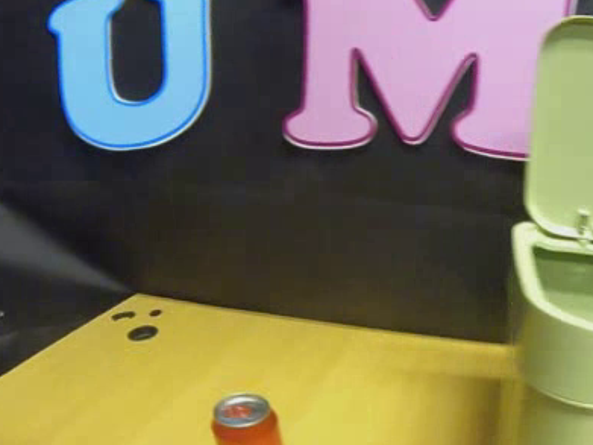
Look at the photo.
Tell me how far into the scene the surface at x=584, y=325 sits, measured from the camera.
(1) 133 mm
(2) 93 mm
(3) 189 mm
3
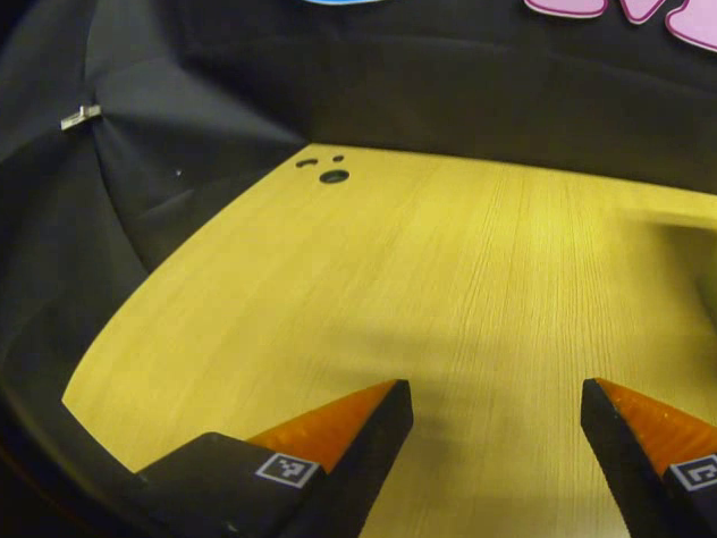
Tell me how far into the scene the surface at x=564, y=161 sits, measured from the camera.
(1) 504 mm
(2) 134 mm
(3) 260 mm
1
